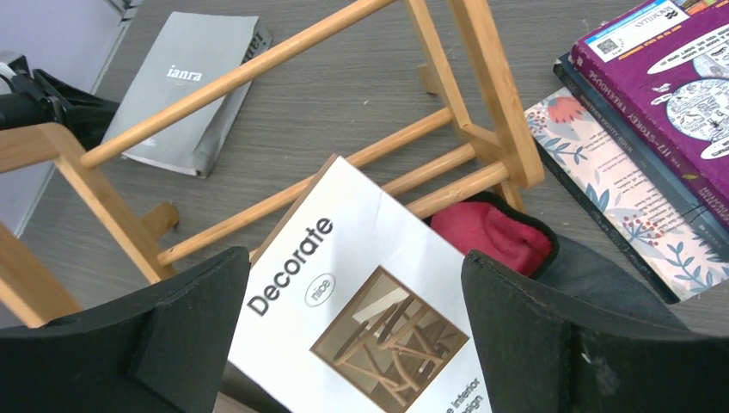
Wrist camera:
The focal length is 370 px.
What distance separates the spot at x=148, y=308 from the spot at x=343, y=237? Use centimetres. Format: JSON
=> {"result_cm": 16.2}
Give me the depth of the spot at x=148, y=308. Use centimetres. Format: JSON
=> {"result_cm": 8.3}
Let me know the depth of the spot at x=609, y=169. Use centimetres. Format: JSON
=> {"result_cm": 30.9}
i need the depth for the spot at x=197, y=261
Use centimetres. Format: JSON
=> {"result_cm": 42.4}
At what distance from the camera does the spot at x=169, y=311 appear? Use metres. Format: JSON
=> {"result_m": 0.089}
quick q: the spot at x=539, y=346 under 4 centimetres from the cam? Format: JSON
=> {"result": false}
